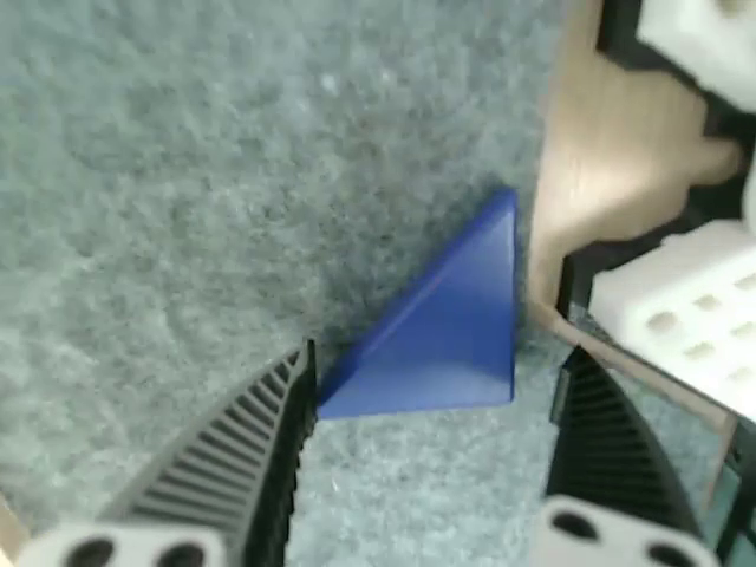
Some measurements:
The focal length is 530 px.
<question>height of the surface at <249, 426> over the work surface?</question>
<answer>1.1 inches</answer>
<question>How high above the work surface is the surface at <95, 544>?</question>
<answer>2.1 inches</answer>
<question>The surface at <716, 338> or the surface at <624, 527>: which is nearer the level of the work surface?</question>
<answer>The surface at <716, 338></answer>
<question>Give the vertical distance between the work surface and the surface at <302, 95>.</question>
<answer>0.0 inches</answer>
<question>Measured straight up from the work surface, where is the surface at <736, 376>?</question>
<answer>0.7 inches</answer>
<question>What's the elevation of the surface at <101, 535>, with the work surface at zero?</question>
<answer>2.1 inches</answer>
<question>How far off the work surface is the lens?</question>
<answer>4.3 inches</answer>
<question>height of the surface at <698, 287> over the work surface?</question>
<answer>0.7 inches</answer>
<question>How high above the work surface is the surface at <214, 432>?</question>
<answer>1.2 inches</answer>
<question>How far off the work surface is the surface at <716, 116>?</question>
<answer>0.0 inches</answer>
